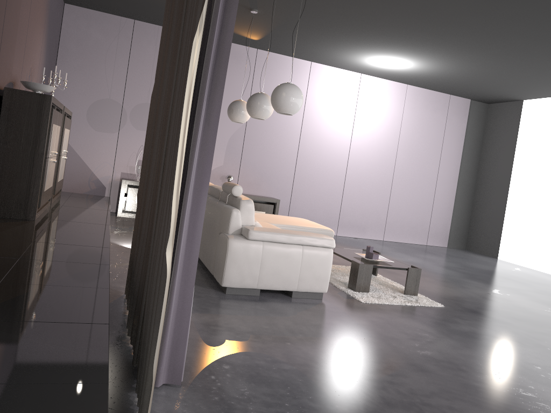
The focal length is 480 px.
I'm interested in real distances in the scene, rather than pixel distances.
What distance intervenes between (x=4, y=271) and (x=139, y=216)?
0.80 m

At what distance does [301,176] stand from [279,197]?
548mm

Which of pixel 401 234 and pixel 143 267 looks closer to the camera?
pixel 143 267

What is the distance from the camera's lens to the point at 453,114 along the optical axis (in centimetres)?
940

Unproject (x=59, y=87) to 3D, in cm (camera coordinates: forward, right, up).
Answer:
(707, -320, 142)

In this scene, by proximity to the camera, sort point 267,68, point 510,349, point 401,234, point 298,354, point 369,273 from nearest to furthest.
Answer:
point 298,354 → point 510,349 → point 369,273 → point 267,68 → point 401,234

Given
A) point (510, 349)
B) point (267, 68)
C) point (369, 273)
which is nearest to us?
point (510, 349)

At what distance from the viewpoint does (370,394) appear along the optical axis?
235 cm

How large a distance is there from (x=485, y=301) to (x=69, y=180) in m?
5.89

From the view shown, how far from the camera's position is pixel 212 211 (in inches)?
171

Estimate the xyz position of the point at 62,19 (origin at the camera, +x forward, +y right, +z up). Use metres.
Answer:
(7.02, -3.13, 2.41)

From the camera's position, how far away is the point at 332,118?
8.55 m

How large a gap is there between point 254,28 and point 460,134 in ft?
16.3

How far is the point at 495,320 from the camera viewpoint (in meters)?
4.21

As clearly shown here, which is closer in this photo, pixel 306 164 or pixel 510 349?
pixel 510 349

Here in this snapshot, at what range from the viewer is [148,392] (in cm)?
167

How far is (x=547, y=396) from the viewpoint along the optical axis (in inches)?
105

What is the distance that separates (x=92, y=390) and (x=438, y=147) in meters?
8.85

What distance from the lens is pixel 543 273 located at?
780 centimetres

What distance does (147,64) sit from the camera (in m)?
7.45

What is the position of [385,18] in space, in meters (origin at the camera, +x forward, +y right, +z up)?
(5.63, 1.30, 1.95)

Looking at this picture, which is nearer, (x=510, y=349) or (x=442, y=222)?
(x=510, y=349)

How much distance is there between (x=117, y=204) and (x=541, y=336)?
593cm
